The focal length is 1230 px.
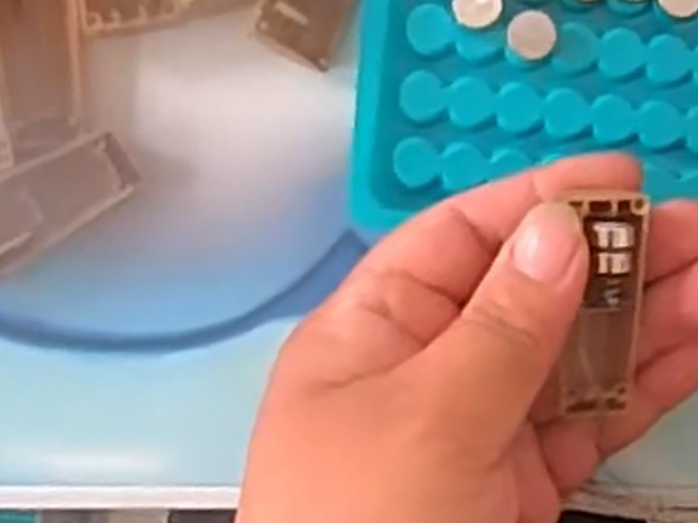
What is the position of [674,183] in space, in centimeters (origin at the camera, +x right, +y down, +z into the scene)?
(7.9, -1.9, 29.2)

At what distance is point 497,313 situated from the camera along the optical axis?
24.8 cm

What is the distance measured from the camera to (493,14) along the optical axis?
287 mm

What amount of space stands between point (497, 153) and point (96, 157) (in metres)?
0.093

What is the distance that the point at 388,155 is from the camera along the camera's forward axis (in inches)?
11.58

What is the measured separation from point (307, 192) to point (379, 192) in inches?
0.83

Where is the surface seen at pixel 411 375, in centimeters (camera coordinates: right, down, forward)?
(1.2, 2.2, 24.3)

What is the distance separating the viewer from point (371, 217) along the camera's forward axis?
11.57 inches

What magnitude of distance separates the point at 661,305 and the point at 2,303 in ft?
0.511

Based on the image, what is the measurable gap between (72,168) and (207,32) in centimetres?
4.5

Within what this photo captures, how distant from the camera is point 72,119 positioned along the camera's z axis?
303 millimetres

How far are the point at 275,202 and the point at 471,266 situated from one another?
0.204ft

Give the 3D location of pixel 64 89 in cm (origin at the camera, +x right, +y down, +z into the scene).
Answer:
(-6.5, -4.0, 30.5)

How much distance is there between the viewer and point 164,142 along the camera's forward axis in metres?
0.304

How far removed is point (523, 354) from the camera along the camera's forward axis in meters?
0.243

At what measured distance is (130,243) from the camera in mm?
309

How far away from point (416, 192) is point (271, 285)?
44 mm

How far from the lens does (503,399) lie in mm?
239
